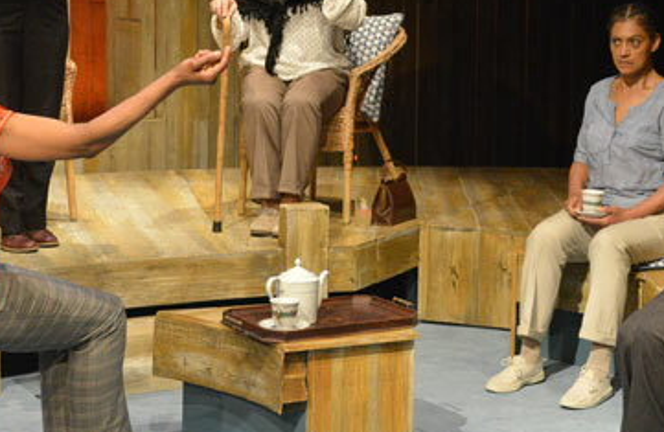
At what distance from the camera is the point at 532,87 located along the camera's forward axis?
732 cm

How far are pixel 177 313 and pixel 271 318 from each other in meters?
0.35

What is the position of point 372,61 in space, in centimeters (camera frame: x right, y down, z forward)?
(15, -59, 505)

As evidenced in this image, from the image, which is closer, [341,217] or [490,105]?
[341,217]

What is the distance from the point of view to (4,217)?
4.63m

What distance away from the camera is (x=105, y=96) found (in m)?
6.71

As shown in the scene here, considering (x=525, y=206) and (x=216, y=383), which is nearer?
(x=216, y=383)

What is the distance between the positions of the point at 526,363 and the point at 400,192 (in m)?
1.05

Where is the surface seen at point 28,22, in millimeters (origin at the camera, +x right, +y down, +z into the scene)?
(-1019, -651, 4533)

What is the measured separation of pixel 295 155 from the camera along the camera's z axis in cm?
486

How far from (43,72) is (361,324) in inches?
65.4

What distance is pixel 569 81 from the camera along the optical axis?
7348 mm

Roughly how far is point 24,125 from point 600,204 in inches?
78.5

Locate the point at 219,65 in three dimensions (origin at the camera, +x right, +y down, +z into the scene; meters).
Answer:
(-0.24, -0.33, 2.92)

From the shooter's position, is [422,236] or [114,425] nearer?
[114,425]

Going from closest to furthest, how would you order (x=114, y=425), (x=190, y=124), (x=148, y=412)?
(x=114, y=425), (x=148, y=412), (x=190, y=124)

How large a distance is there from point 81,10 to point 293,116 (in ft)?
7.14

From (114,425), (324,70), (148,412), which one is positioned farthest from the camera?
(324,70)

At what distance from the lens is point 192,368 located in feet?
12.5

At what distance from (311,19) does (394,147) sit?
2.27 metres

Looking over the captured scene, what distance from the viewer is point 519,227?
208 inches

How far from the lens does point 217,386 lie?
3731 millimetres

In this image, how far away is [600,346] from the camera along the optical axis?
4.30 m
